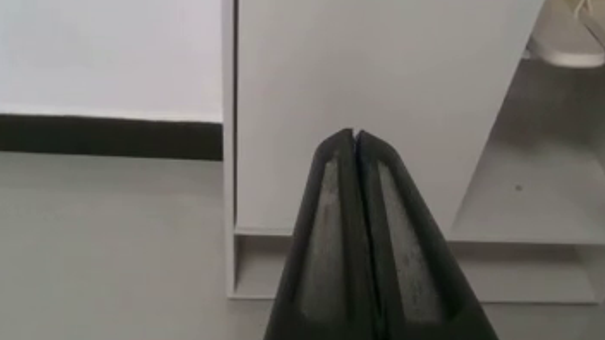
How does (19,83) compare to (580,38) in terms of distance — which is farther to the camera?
(19,83)

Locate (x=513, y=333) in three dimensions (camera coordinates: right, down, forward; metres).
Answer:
(0.260, 0.204, 0.687)

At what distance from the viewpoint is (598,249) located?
0.709 m

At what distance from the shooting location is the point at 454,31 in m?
0.441

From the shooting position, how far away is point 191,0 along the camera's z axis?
682 millimetres

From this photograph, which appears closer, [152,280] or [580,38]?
[580,38]

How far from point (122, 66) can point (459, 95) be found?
45.6cm

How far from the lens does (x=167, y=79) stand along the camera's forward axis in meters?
0.752

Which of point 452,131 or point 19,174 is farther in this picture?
point 19,174

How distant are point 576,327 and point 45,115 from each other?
29.87 inches

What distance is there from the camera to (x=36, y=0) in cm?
67.2

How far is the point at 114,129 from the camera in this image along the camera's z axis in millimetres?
788

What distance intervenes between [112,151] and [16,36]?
0.197 metres

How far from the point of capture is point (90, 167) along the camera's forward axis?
79.6cm

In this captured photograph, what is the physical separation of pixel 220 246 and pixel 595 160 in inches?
19.52

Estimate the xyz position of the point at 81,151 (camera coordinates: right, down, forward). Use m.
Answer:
(-0.320, -0.026, 0.806)

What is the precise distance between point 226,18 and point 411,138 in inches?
7.93

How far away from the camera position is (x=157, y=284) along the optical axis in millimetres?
685

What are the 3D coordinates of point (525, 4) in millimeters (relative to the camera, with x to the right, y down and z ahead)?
(171, -128, 429)

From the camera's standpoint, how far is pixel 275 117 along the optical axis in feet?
1.588

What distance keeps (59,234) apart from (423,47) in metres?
0.524
